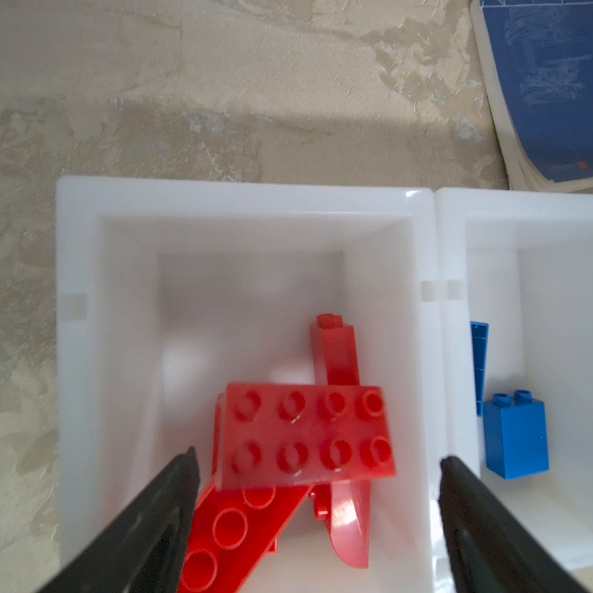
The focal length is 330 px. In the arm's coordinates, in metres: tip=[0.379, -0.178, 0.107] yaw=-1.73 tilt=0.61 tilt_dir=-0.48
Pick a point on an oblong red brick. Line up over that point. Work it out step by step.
Oblong red brick: pixel (308, 436)
Where the gripper would land: (303, 451)
Gap right in the image: about 0.001 m
Gap up in the image: about 0.003 m
Image right, in the arm's axes = (cos(yaw), sin(yaw)) = (cos(-1.73), sin(-1.73)) = (-0.159, -0.987)
Image up, in the arm's axes = (-sin(yaw), cos(yaw)) = (0.987, -0.159)
Move = gap right * image right + gap up * image up = 0.001 * (-0.159, -0.987) + 0.003 * (0.987, -0.159) = (0.003, -0.001) m
Goal = tip + move = (0.379, -0.178) + (0.003, -0.001) = (0.382, -0.179) m
Distance to move = sqrt(0.003^2 + (-0.001)^2) = 0.003 m
Lined up before moving (within 0.02 m)? 0.003 < 0.02, so yes
